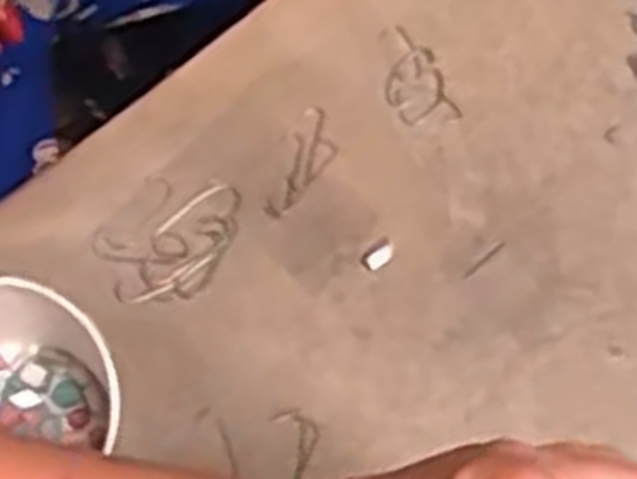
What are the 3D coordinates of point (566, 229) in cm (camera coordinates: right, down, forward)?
(11.2, -0.5, 57.3)

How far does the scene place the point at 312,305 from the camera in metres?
0.552

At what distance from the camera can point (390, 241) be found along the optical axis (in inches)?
22.23

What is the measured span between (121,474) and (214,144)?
252mm

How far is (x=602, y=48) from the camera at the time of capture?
1.984 ft

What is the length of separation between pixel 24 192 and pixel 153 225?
62mm

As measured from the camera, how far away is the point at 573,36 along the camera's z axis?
0.607 m

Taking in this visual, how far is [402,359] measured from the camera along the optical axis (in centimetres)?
54.9

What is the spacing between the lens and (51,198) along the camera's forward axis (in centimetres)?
56.3

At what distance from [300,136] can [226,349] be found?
10.6 centimetres

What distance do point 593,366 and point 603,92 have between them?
13.4cm

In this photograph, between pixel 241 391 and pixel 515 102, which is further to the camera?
pixel 515 102

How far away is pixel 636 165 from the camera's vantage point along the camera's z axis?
1.918 feet

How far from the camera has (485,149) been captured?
586mm

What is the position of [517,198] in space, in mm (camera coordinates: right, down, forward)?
(91, -19, 579)

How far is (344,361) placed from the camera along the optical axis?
1.792ft

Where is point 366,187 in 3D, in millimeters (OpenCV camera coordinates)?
(22, -24, 573)

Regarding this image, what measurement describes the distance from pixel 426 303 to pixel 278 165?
92mm

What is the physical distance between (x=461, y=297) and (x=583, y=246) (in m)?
0.061
